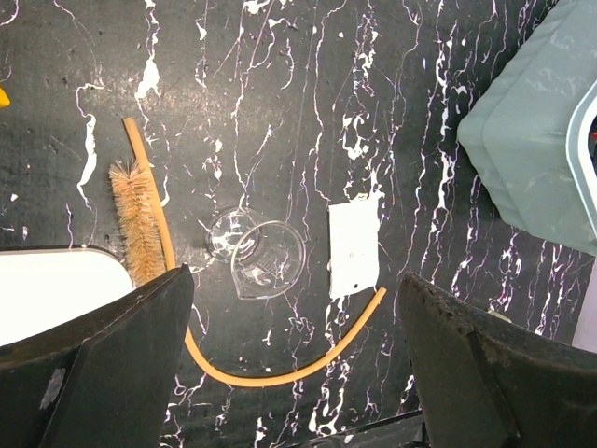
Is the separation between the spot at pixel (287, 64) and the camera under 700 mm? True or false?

true

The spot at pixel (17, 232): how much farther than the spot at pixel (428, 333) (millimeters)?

by 154 mm

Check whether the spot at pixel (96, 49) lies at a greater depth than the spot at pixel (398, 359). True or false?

false

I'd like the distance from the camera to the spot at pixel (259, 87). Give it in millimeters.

Somewhere near 327 mm.

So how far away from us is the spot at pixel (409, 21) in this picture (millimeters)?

382 mm or so.

